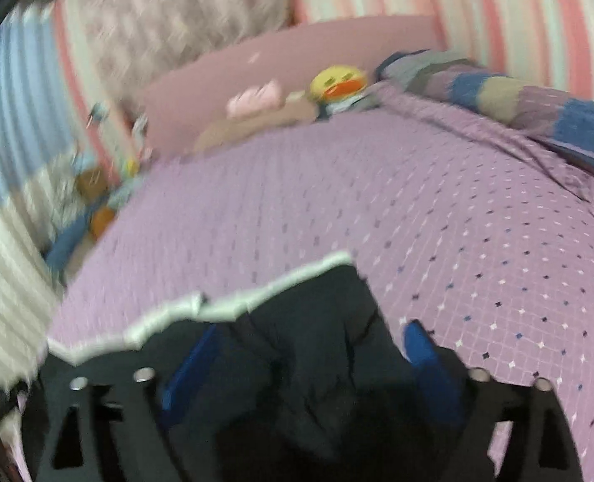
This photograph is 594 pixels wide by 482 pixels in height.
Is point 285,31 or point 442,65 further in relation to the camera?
point 285,31

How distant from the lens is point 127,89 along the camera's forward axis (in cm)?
124.8

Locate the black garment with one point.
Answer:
(318, 352)

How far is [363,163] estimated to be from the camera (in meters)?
0.594

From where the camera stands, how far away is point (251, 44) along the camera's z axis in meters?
1.169

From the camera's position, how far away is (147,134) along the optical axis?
1431mm

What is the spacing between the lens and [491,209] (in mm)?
345

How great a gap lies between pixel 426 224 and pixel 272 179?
41.7 cm

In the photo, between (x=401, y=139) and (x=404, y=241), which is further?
(x=401, y=139)

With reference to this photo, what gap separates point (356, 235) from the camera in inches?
15.46

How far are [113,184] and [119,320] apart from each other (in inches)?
71.42

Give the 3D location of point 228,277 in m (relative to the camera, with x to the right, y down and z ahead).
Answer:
(-0.110, 0.058, 0.399)

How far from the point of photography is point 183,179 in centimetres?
94.5

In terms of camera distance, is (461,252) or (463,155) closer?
(461,252)

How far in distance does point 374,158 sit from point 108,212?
1730 millimetres

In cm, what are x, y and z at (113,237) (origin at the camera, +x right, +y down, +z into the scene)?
(-65.0, -1.7, 74.2)

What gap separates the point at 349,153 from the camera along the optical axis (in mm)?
668

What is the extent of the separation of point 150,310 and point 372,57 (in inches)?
61.91
